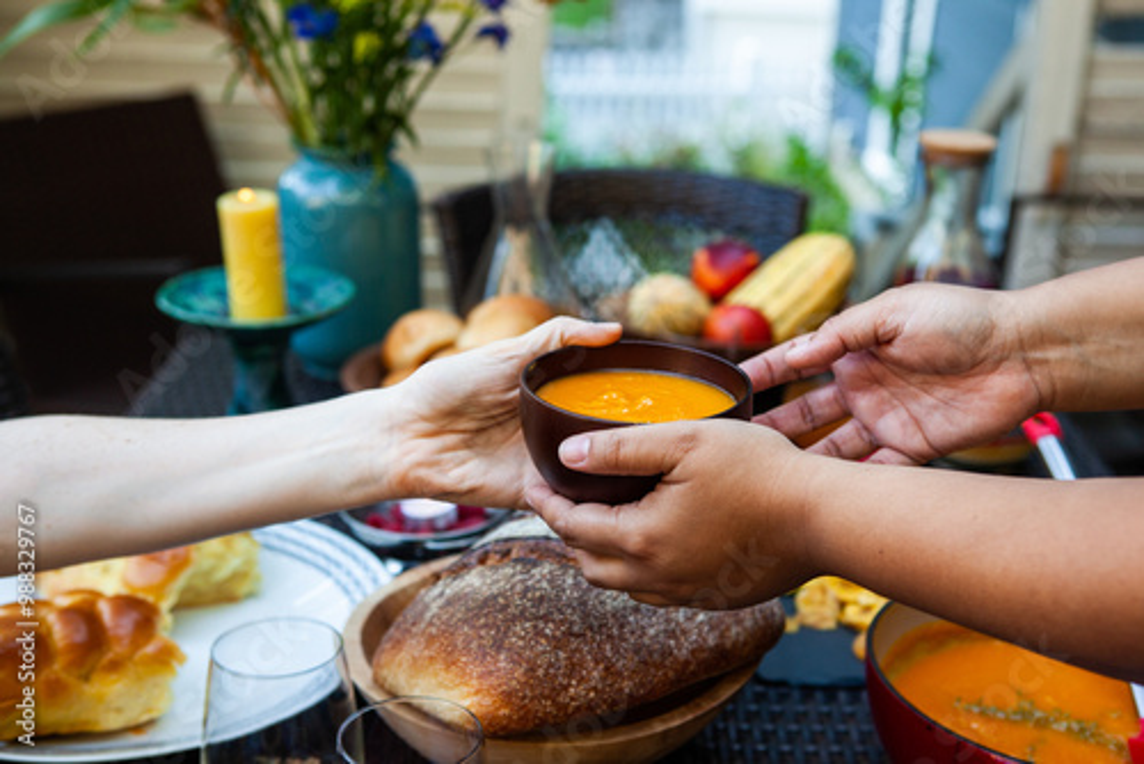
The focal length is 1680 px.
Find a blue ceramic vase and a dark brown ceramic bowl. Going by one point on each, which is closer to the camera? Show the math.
Blue ceramic vase: pixel (351, 248), depth ≈ 164.0 cm
Dark brown ceramic bowl: pixel (570, 424), depth ≈ 101.7 cm
Compare the depths: 101.7 < 164.0
Answer: dark brown ceramic bowl
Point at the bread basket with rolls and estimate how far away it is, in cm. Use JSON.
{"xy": [440, 339], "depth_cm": 151.1}
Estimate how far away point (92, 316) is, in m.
2.118
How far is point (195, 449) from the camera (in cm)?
120.7
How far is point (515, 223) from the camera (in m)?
1.601
